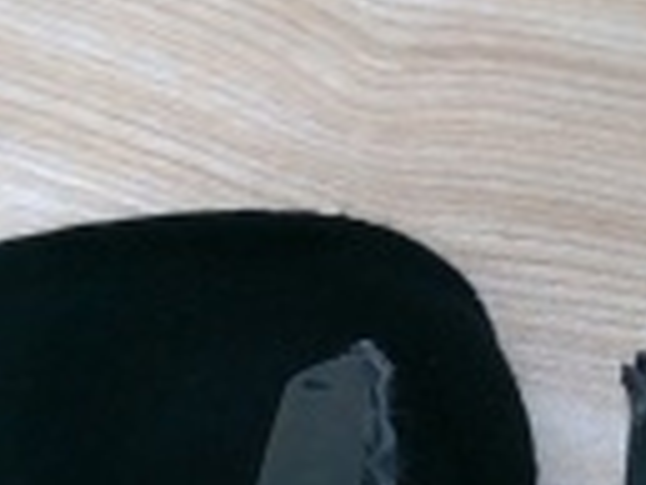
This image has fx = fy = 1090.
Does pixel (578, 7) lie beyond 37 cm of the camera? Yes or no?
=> No.
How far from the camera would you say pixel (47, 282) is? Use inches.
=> 5.8 in.
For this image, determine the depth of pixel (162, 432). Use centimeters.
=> 13.5 cm.
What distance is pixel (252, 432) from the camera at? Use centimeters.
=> 13.3 cm.
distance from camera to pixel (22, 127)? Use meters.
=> 0.163 m.
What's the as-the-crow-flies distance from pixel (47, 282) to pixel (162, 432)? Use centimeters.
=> 2.7 cm.
